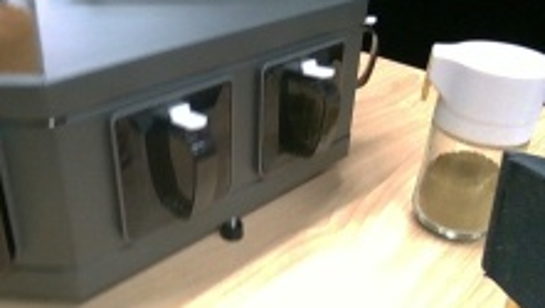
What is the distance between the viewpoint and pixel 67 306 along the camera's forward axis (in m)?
0.277

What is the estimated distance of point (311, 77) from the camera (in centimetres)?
31.8

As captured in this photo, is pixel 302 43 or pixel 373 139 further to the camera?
pixel 373 139

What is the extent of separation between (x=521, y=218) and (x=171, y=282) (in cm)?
23.4

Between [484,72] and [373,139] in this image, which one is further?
[373,139]

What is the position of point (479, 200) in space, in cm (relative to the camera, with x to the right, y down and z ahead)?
(11.5, 2.6, 32.9)

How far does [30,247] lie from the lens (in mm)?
253

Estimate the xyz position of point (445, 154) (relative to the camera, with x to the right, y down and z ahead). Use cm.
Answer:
(9.6, 0.0, 32.6)

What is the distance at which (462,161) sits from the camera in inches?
12.59

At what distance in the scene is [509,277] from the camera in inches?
3.99

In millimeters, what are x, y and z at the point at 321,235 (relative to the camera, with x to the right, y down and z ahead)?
(29, 51, 347)

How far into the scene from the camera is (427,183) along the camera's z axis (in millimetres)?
345

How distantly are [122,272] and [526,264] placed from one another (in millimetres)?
233

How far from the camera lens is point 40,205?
0.240 m

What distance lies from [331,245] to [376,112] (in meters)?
0.207

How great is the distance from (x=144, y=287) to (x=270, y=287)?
2.76 inches

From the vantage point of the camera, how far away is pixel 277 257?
326 millimetres

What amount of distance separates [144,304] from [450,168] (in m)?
0.188

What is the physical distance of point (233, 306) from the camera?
288mm

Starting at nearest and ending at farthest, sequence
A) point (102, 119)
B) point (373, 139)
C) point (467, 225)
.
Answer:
1. point (102, 119)
2. point (467, 225)
3. point (373, 139)

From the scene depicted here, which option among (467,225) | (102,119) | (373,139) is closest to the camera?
(102,119)

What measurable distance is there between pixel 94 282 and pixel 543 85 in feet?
0.812
